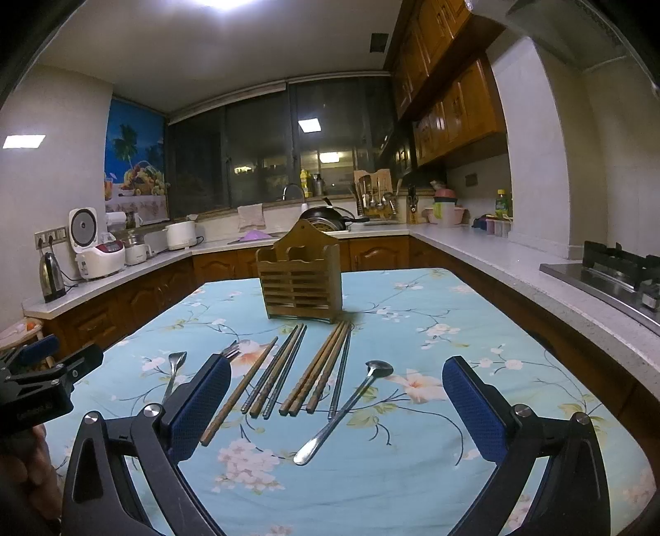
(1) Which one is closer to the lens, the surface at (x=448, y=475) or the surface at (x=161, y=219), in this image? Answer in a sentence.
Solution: Comparing the surface at (x=448, y=475) and the surface at (x=161, y=219), the smaller distance from the camera belongs to the surface at (x=448, y=475).
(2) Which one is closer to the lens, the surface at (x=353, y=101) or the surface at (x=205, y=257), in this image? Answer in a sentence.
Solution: Comparing the surface at (x=353, y=101) and the surface at (x=205, y=257), the smaller distance from the camera belongs to the surface at (x=205, y=257).
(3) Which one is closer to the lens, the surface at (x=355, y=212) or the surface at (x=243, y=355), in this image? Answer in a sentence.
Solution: Comparing the surface at (x=355, y=212) and the surface at (x=243, y=355), the smaller distance from the camera belongs to the surface at (x=243, y=355).
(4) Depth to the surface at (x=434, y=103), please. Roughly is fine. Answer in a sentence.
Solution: Seen from the camera, the surface at (x=434, y=103) lies at a depth of 1.2 metres.
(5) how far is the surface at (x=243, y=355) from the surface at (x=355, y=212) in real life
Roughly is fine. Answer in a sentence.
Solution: The surface at (x=355, y=212) and the surface at (x=243, y=355) are 1.6 metres apart.
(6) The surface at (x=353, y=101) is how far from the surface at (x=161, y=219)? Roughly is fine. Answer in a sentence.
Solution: From the surface at (x=161, y=219) to the surface at (x=353, y=101) it is 2.1 metres.
